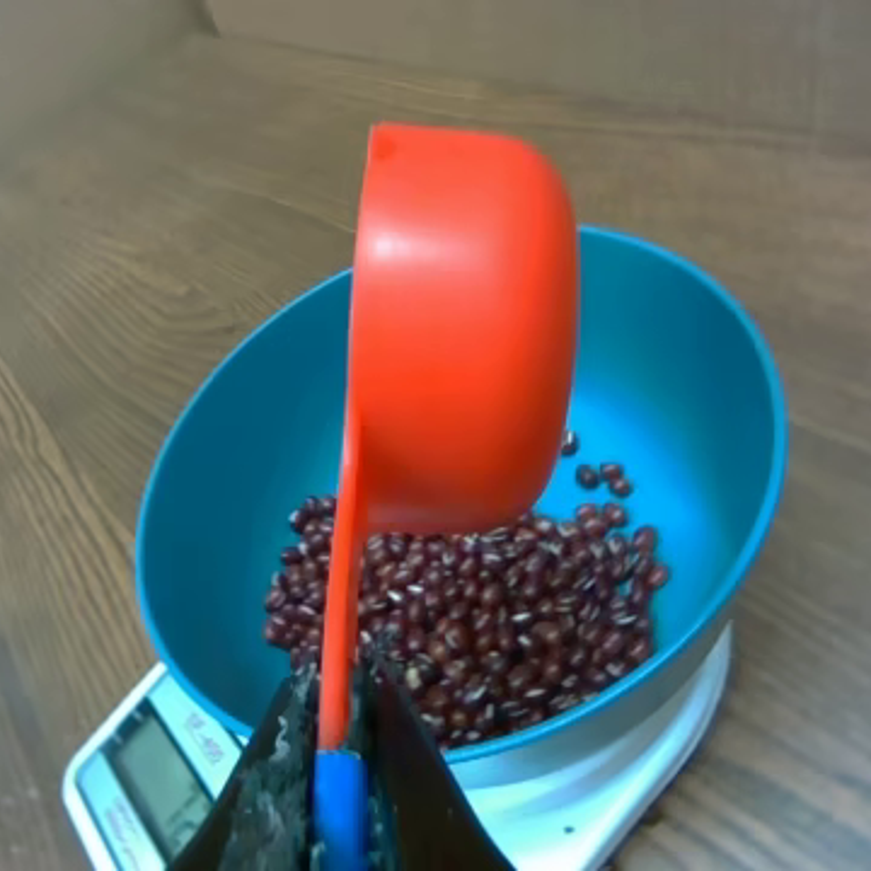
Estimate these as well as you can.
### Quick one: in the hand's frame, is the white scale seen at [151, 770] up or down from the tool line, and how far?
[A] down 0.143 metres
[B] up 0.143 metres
A

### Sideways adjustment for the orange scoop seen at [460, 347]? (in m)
Right 0.012 metres

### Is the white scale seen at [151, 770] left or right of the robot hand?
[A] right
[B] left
B

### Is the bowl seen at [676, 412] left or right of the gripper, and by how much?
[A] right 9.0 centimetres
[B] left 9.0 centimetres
A

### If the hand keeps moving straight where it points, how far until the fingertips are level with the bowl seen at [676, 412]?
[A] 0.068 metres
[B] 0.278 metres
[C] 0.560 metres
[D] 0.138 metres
D

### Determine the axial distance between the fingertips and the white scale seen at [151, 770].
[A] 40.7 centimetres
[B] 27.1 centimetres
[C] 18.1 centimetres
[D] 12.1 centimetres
D

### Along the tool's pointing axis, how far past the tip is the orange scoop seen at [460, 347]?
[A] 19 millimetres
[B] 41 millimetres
A

